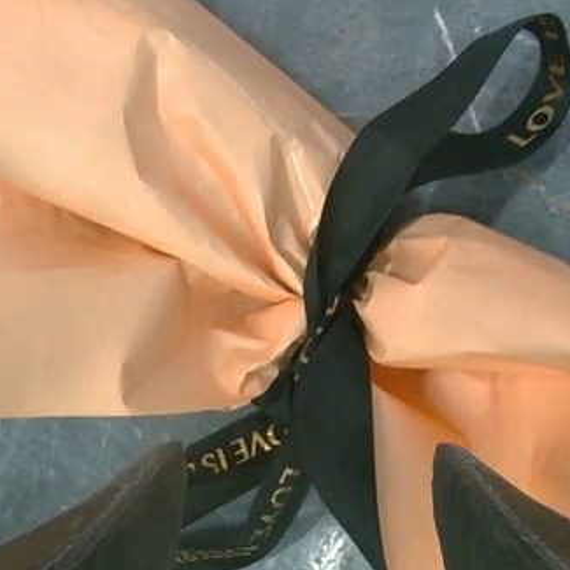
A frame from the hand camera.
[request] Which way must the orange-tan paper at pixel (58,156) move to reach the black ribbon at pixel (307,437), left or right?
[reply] right
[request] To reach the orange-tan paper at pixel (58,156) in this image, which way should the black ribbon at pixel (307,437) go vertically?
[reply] up
